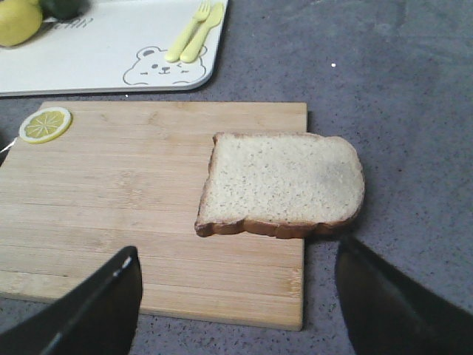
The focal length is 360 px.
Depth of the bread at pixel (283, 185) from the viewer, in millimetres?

Approximately 313 mm.

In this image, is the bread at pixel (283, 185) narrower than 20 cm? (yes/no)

Yes.

